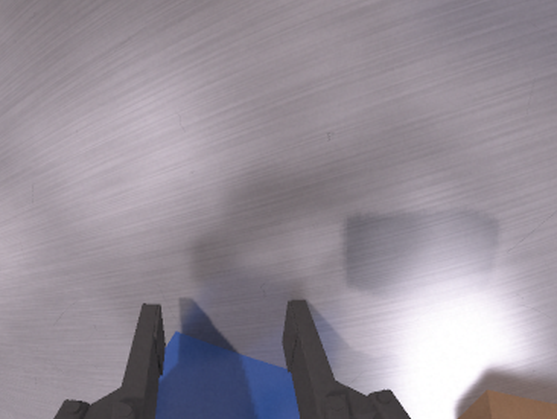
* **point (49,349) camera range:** 8.5 in
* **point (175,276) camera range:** 6.3 in
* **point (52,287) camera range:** 7.2 in
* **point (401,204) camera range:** 5.0 in
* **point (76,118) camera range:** 5.3 in
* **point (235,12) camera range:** 4.3 in
